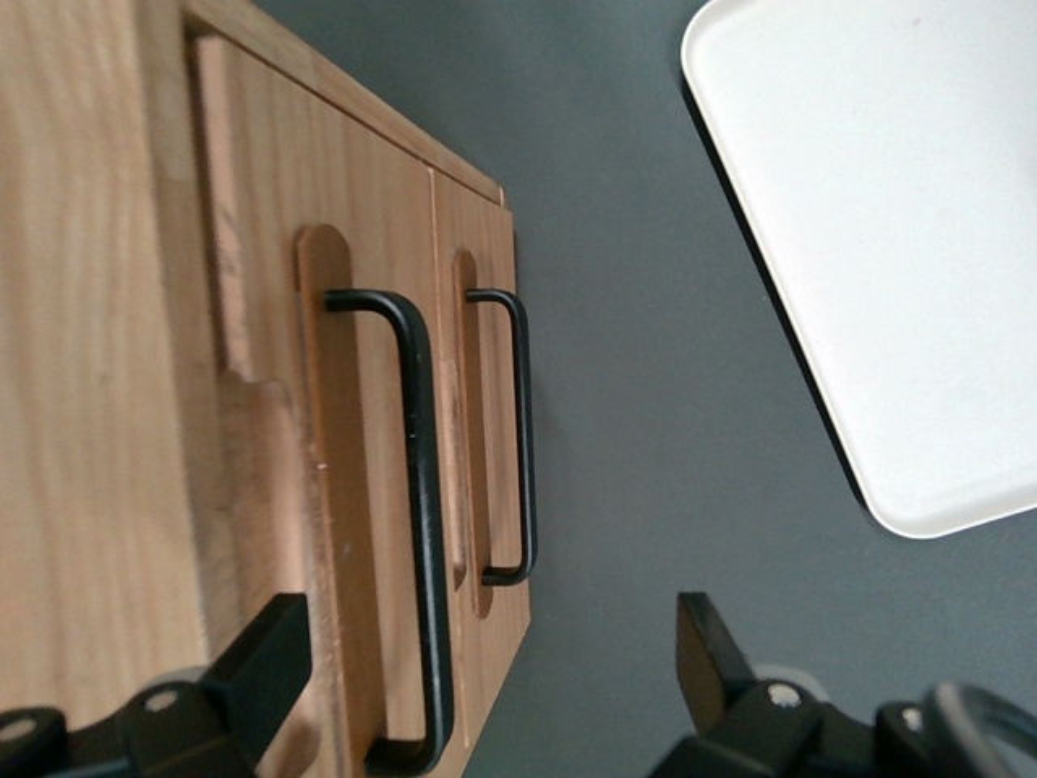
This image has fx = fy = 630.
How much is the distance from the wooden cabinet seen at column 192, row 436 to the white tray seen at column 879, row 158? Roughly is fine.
~43 cm

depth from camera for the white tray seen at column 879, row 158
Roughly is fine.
~40 cm

